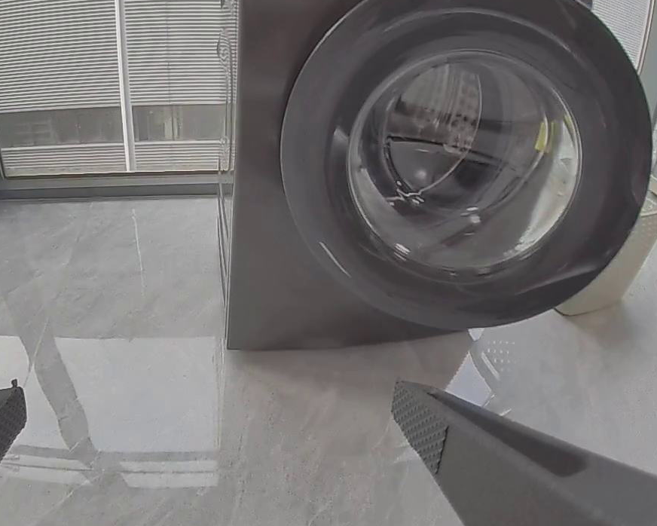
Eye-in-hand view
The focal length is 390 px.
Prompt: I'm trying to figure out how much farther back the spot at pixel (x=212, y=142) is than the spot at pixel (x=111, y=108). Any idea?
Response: about 194 millimetres

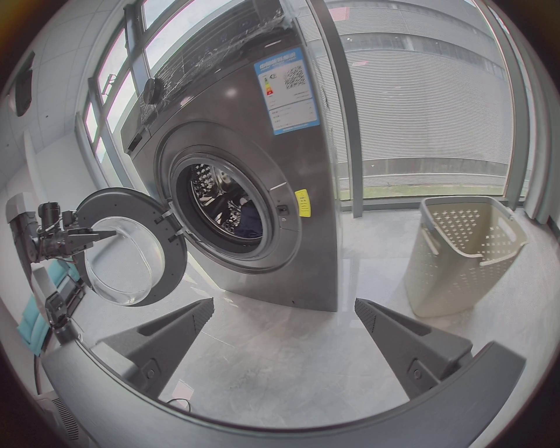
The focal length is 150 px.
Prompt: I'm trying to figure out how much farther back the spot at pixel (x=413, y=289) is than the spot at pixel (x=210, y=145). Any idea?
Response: about 146 millimetres

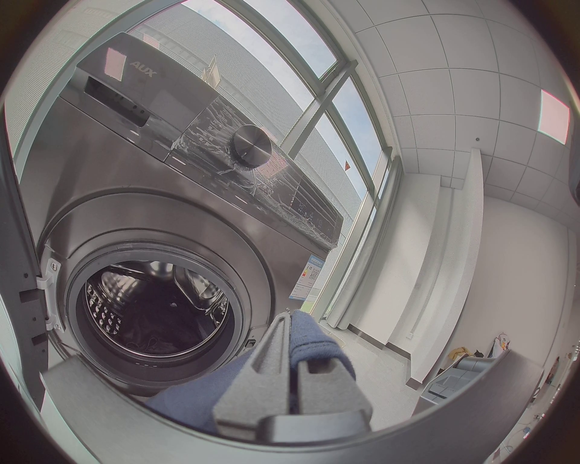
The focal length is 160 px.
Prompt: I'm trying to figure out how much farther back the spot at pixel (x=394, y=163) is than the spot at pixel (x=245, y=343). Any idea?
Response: about 1862 millimetres

